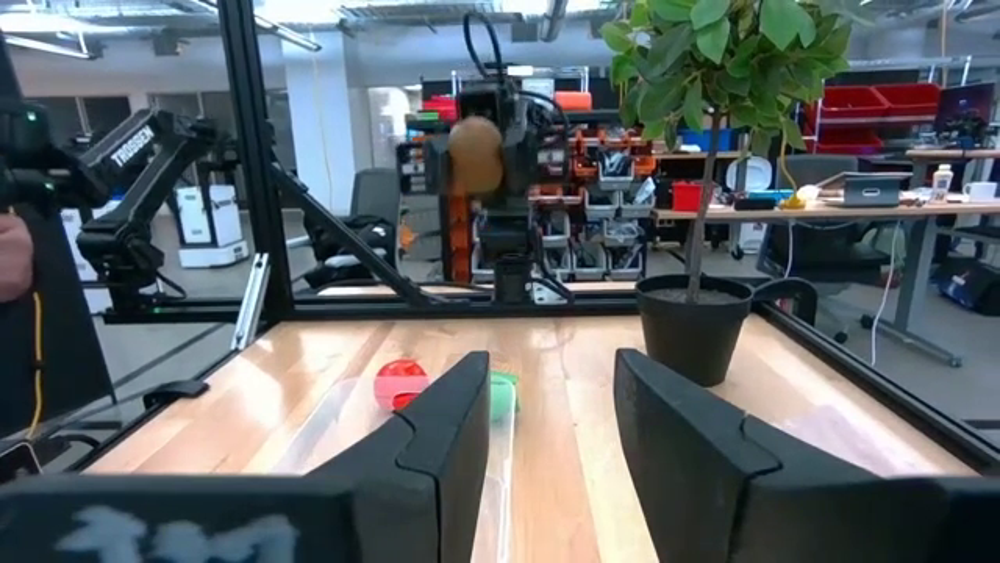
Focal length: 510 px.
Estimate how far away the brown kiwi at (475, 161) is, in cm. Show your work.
True size ~ 8.1 cm
Opposite edges: (473, 116), (478, 194)
Apparent size = sqrt((478 - 473)**2 + (194 - 116)**2) = 78 px
Depth = focal length * true size / apparent size = 510 * 8.1 / 78 = 53.0 cm
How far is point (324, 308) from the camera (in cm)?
77.1
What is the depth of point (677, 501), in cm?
7.5
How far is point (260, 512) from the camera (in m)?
0.04
